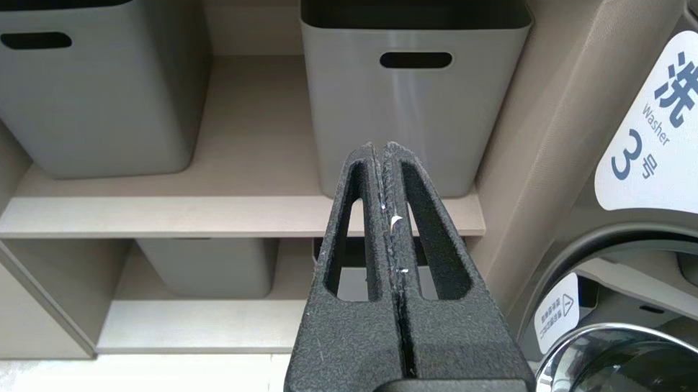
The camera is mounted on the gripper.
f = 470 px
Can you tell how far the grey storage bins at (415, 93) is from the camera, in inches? 21.8in
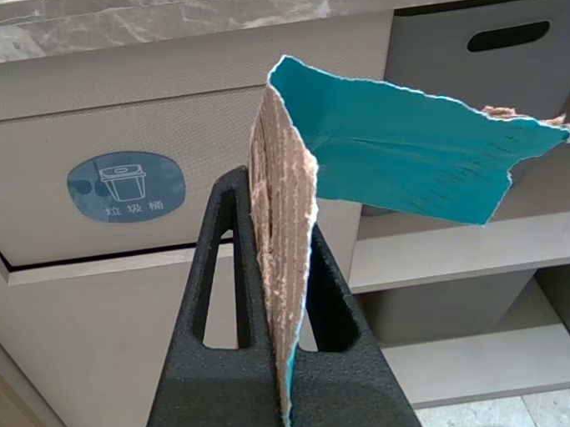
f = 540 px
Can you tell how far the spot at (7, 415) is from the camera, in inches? 24.8in
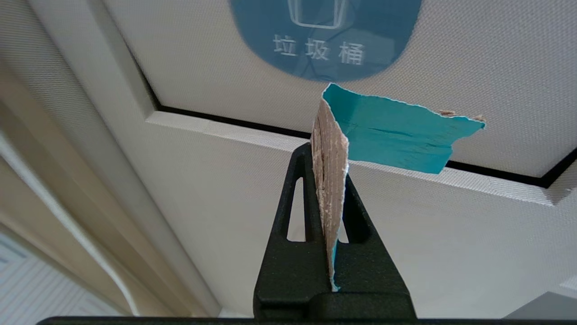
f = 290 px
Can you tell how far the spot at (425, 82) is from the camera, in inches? 6.7in
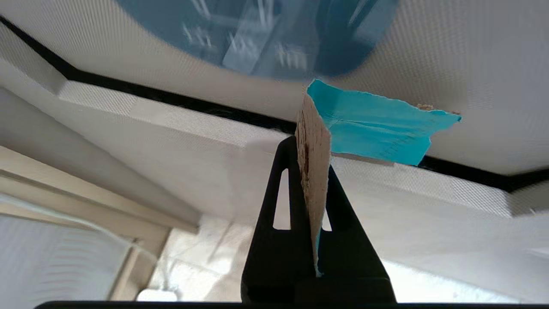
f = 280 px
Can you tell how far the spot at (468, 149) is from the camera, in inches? 6.1in
